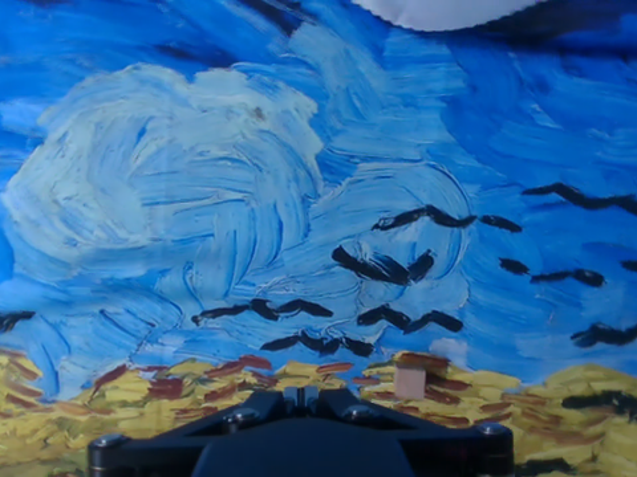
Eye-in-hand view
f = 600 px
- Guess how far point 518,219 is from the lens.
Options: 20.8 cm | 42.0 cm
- 42.0 cm
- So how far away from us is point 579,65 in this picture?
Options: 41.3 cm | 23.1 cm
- 41.3 cm
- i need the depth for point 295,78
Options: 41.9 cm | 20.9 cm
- 41.9 cm
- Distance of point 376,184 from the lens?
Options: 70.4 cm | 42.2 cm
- 42.2 cm
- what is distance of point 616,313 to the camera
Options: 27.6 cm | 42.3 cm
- 42.3 cm
